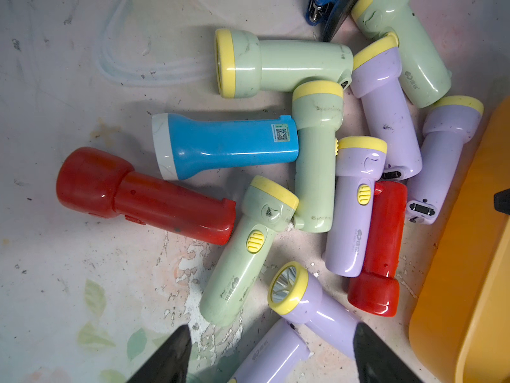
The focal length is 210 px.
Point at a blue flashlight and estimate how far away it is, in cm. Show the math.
Position in the image: (224, 146)
Edges: (154, 147), (298, 141)
Size in the image = √((298 − 154)² + (147 − 141)²) = 144 px
Physical size ≈ 11.3 cm
Distance from the camera = focal length × physical size ÷ size in the image = 210 × 11.3 ÷ 144 = 16.5 cm
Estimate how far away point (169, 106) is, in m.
0.193
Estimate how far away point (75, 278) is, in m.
0.185
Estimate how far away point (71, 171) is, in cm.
14.6
